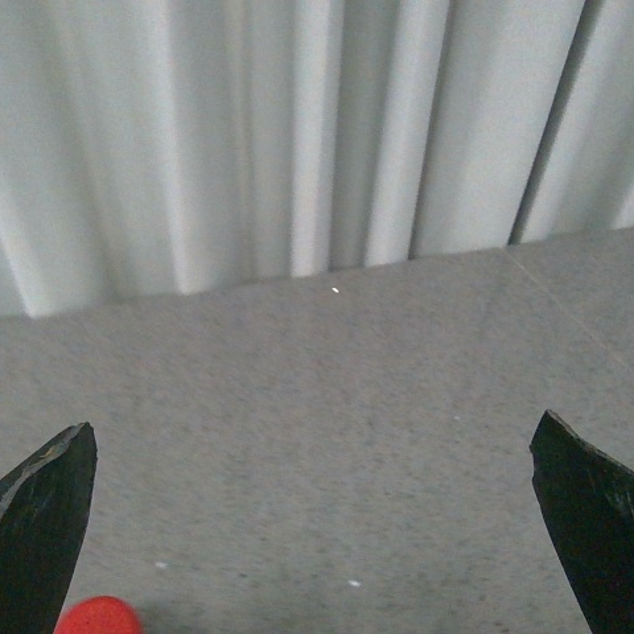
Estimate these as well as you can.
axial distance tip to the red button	5.1 cm
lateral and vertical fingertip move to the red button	left: 7.4 cm, then down: 14.5 cm
